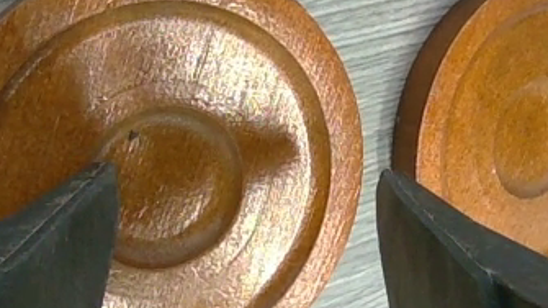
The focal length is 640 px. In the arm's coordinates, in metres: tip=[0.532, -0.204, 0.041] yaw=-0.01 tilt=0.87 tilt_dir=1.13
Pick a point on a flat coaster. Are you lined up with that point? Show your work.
Flat coaster: pixel (146, 153)
Where the gripper would land, going straight down: (228, 171)
Error right in the image ≈ -0.021 m
Error up in the image ≈ 0.006 m
Image right, in the arm's axes = (cos(yaw), sin(yaw)) = (cos(-0.01), sin(-0.01)) = (1.000, -0.010)
Image up, in the arm's axes = (-sin(yaw), cos(yaw)) = (0.010, 1.000)
Move = error right × image right + error up × image up = -0.021 × (1.000, -0.010) + 0.006 × (0.010, 1.000) = (-0.021, 0.006) m
Target = tip + move = (0.532, -0.204) + (-0.021, 0.006) = (0.511, -0.198) m
Length of the move = √((-0.021)² + 0.006²) = 0.022 m
Lined up (within 0.02 m)? 0.022 ≥ 0.02, so no
